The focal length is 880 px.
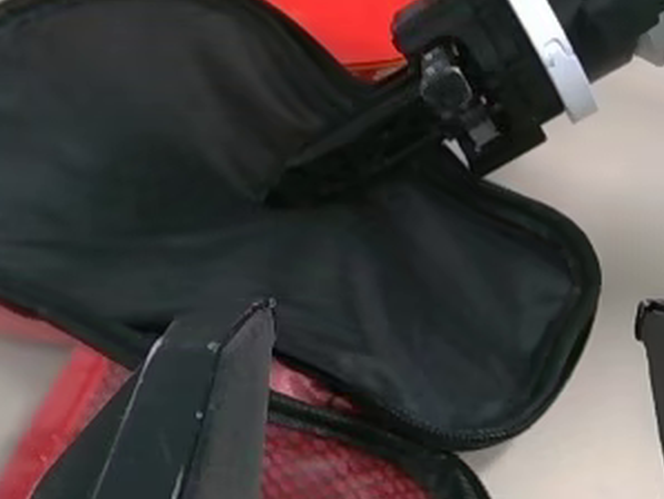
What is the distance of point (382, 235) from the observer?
32.0 cm

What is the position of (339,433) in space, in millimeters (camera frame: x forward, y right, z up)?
(251, 2, -52)

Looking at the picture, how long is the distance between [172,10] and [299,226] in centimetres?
11.7

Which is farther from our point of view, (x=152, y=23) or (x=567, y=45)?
(x=152, y=23)

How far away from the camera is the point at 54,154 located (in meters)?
0.33

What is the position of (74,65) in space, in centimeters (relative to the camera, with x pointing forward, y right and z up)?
(35.3, -10.1, 7.2)

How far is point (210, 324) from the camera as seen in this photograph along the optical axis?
0.287 feet

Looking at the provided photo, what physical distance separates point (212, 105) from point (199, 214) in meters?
0.05

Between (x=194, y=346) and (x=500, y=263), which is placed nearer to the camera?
(x=194, y=346)

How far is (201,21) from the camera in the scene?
368 mm

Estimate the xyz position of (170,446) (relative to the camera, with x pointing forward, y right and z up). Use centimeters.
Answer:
(6.8, -1.2, -1.5)

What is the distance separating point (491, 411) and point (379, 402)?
3.5cm

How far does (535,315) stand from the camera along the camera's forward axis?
0.977 ft

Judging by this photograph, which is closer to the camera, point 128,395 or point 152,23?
point 128,395

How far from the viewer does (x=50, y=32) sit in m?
0.36

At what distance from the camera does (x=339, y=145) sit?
306 millimetres

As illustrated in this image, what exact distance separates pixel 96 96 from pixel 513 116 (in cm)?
16.3

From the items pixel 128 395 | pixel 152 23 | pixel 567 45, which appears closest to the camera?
pixel 128 395

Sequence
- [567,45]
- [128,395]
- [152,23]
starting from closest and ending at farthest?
[128,395] < [567,45] < [152,23]

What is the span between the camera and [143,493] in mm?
65

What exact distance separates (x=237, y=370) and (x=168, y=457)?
0.02 m

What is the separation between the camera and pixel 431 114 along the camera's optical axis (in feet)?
0.95
